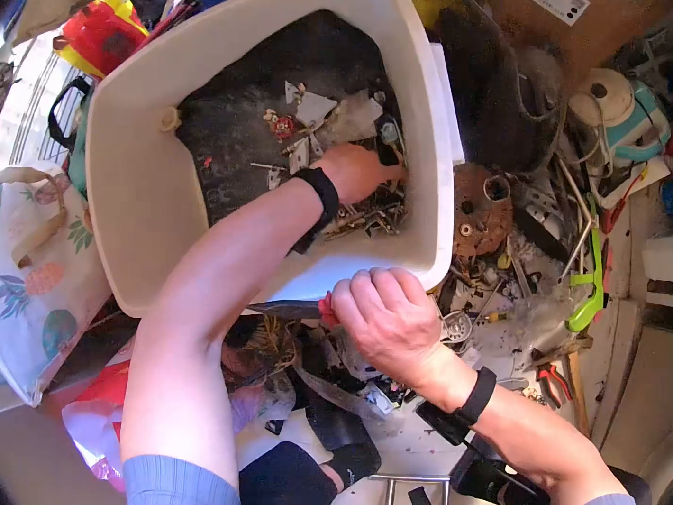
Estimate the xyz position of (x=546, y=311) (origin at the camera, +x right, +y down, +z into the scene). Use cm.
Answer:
(45.3, 13.2, 50.9)

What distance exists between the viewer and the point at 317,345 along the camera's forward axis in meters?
0.54

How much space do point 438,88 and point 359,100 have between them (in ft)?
0.89

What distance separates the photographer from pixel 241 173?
23.05 inches

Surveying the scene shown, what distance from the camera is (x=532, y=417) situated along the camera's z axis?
223 millimetres

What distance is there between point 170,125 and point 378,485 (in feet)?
3.35

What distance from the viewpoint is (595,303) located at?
403mm

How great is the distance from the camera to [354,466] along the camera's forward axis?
20.23 inches

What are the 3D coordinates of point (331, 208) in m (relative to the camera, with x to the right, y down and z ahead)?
(-0.006, -0.049, 0.322)

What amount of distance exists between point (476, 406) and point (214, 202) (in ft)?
2.06

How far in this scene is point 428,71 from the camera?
0.23m

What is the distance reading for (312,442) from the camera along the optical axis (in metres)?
0.56

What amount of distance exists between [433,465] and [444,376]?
0.52 meters

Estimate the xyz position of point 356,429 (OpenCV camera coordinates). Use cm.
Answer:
(3.0, 38.1, 54.5)

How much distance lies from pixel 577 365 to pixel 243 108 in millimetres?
963

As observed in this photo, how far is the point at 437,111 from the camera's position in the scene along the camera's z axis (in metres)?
0.24

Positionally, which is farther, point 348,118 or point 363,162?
point 348,118

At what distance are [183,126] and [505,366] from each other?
0.93 meters

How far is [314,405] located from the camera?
22.48 inches
